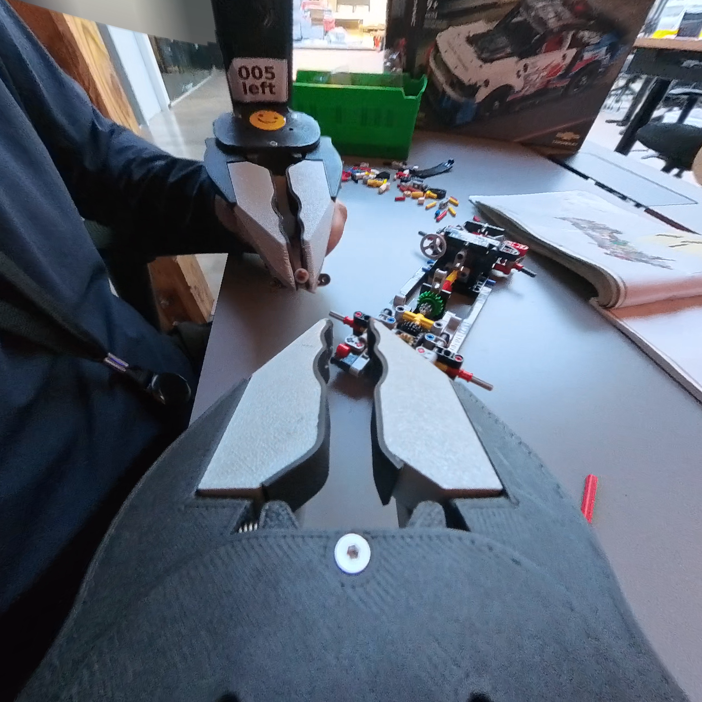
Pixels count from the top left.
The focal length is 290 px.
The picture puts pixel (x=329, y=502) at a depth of 0.164 m.
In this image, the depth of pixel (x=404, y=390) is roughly 0.091 m.
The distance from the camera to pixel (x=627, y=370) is 0.230 m.
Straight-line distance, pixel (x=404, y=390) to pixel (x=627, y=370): 0.243 m.
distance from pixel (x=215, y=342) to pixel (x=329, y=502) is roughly 0.157 m
